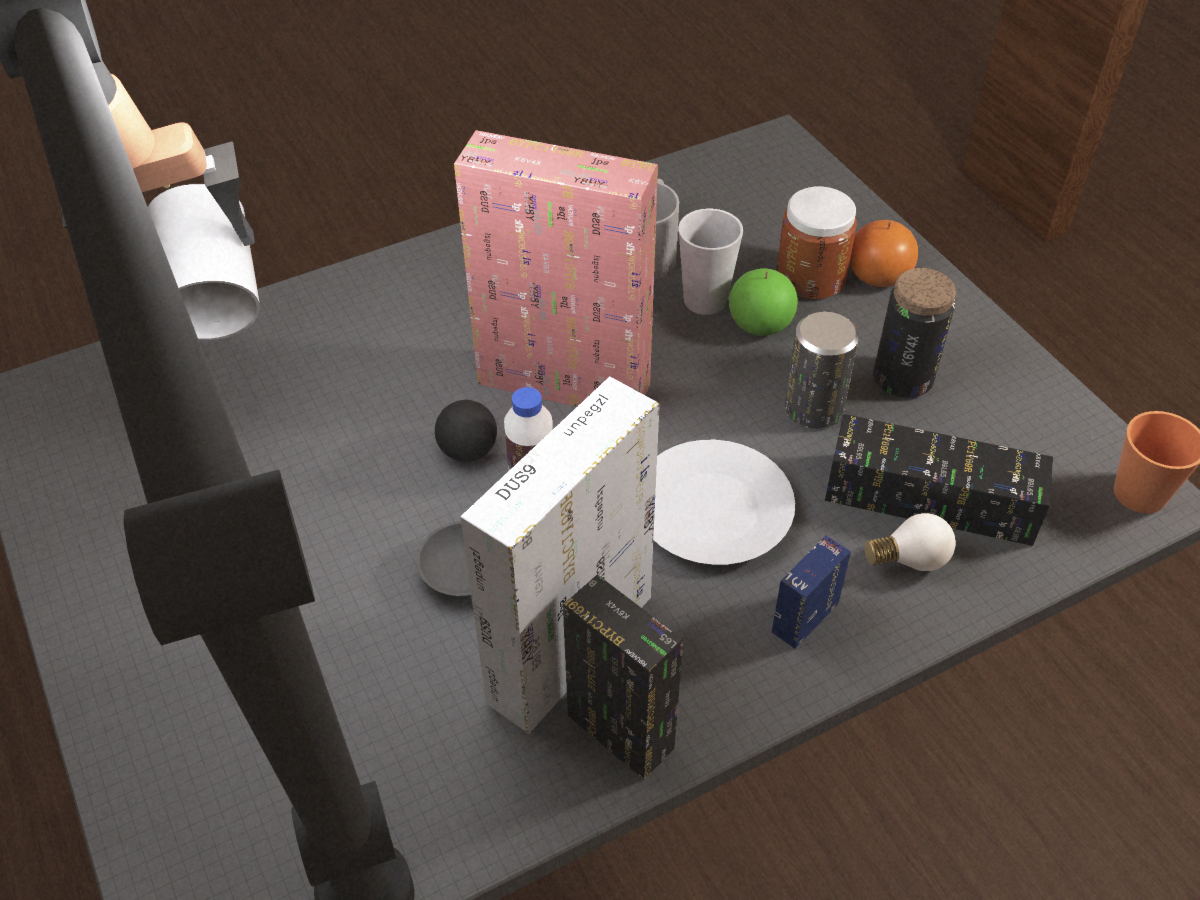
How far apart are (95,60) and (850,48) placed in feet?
9.58

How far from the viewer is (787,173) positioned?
1.72 meters

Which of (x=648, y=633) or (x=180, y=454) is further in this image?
(x=648, y=633)

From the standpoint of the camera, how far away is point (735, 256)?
58.19 inches

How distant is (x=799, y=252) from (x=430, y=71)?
2.23 m

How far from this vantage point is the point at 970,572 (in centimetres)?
128.5

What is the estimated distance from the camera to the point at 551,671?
113.9 cm

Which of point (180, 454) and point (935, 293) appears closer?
point (180, 454)

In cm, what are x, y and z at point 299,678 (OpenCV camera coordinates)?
(-15.0, 11.4, 64.1)

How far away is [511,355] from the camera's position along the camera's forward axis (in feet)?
4.62

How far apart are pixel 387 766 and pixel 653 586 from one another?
31.3 centimetres

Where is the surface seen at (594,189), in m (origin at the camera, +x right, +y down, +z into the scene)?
(-0.005, -0.245, 1.204)

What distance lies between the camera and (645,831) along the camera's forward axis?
6.672 feet

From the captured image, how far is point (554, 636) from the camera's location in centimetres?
110.6

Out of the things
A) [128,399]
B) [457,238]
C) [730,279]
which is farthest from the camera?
[457,238]

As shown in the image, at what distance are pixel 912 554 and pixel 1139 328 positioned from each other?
5.927 feet

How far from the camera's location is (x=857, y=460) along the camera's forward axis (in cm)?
129.7
